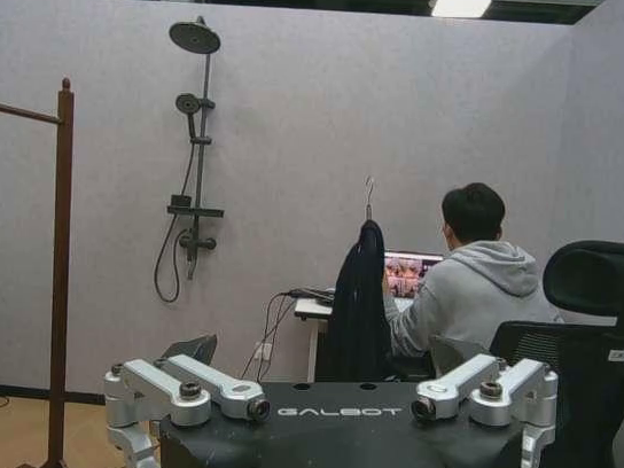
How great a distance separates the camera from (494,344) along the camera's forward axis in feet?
3.294

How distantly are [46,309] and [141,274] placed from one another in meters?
0.549

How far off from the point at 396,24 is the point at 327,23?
34.3cm

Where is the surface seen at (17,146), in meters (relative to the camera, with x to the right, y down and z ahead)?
(-1.568, -0.468, 2.351)

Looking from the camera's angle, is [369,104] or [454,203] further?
[369,104]

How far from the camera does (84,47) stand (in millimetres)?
2314

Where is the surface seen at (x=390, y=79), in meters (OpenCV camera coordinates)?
(0.395, -0.778, 2.283)

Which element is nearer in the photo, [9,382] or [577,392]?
[577,392]

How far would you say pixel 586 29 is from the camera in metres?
2.106

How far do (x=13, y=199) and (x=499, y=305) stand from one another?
95.68 inches

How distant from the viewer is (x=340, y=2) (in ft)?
17.034

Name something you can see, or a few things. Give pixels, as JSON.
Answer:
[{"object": "garment", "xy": [360, 302]}]

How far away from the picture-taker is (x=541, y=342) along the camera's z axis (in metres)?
0.985

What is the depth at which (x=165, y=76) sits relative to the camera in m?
2.310

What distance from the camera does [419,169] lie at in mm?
2301

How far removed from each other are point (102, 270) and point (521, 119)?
2300 mm

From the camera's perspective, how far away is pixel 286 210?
91.65 inches
